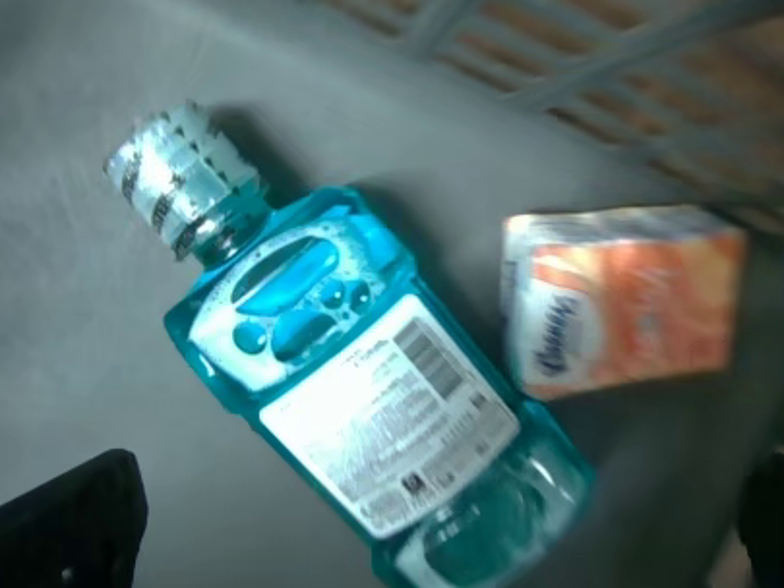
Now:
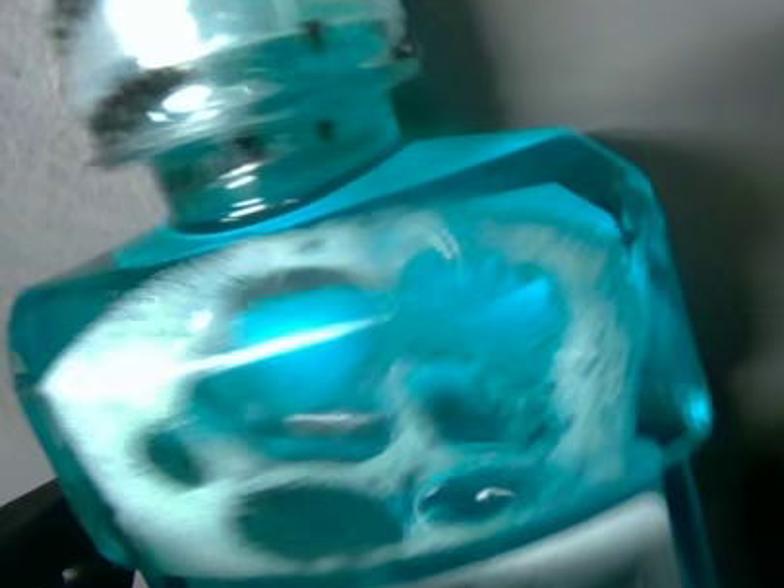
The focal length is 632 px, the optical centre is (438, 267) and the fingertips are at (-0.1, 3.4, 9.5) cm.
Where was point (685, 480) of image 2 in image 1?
[420, 284]
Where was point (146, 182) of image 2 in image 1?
[195, 261]
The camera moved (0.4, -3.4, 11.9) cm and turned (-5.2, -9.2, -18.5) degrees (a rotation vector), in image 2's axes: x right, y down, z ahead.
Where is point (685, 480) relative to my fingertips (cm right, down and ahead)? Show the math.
In image 1: (420, 284)
Lens distortion: small
Corrected for the turn = (420, 284) rotated by (5.2, 9.2, 18.5) degrees = (525, 237)
Disparity in y = 237 - 480 = -243 px
Pixels from centre = 237 - 267 = -30 px
Depth = (focal length · move down - pixels from centre · move ahead) / disparity = (632 · (-3.4) - (-30) · 11.9) / (-243) = (-2148.8 - (-357)) / (-243) = -1791.8 / (-243) = 7.4 cm
Right of the camera = (x - centre x) · depth / focal length = (685 - 438) · 7.4 / 632 = 2.9 cm
Down from the camera = (y - centre y) · depth / focal length = (480 - 267) · 7.4 / 632 = 2.5 cm
From the fingertips = (right, down, depth) - fingertips = (2.9, 2.5, 7.4) - (-0.1, 3.4, 9.5) = (3.0, -0.9, -2.1) cm
If I closed now, would that point be between the fingertips? maybe
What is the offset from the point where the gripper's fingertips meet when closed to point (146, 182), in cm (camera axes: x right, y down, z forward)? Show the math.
In image 1: (195, 261)
Lens distortion: small
Corrected for the turn = (195, 261) rotated by (5.2, 9.2, 18.5) degrees = (325, 147)
Disparity in x = 325 - 146 = 179 px
Pixels from centre = 325 - 438 = -113 px
Depth = (focal length · move right - pixels from centre · move ahead) / disparity = (632 · 0.4 - (-113) · 11.9) / 179 = (252.8 - (-1344.7)) / 179 = 1597.5 / 179 = 8.9 cm
Right of the camera = (x - centre x) · depth / focal length = (146 - 438) · 8.9 / 632 = -4.1 cm
Down from the camera = (y - centre y) · depth / focal length = (182 - 267) · 8.9 / 632 = -1.2 cm
From the fingertips = (right, down, depth) - fingertips = (-4.1, -1.2, 8.9) - (-0.1, 3.4, 9.5) = (-4.0, -4.6, -0.6) cm
If I closed now, would that point be between the fingertips? no
